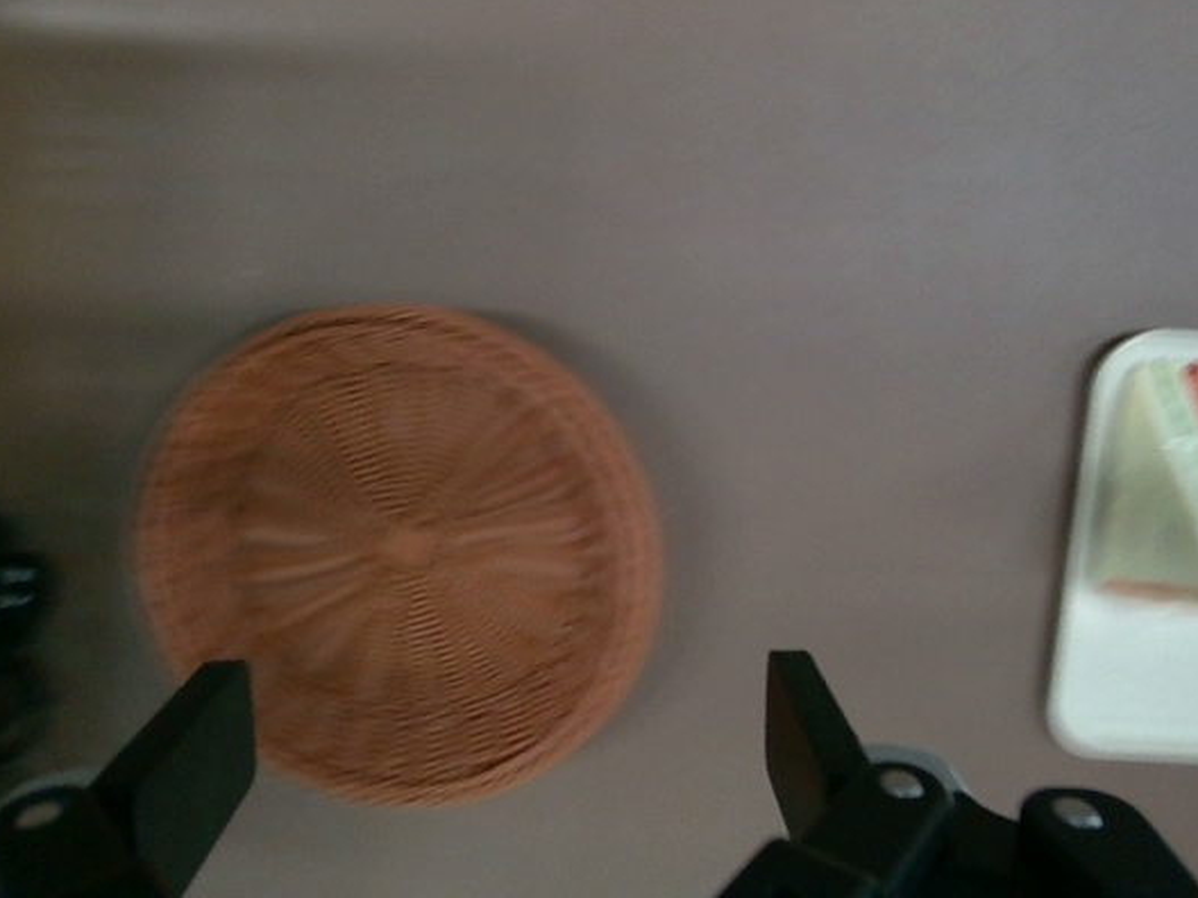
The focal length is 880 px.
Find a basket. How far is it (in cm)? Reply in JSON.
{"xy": [395, 513], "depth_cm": 53.4}
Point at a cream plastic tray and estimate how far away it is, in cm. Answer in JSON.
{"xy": [1153, 681], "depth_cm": 54.3}
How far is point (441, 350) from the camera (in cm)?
47.8
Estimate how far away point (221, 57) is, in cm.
50.8
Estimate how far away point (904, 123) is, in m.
0.505
